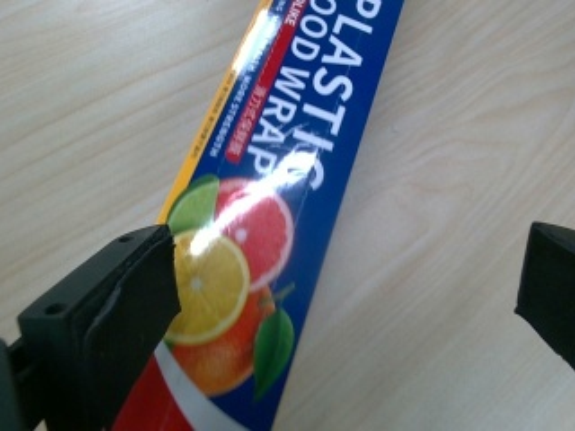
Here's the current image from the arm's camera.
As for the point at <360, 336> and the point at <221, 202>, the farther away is the point at <360, 336>.
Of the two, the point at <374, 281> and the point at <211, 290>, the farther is the point at <374, 281>.
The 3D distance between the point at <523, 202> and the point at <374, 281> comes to 3.4 inches.
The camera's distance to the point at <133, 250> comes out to 3.1 inches.
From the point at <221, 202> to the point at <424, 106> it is 5.0 inches.
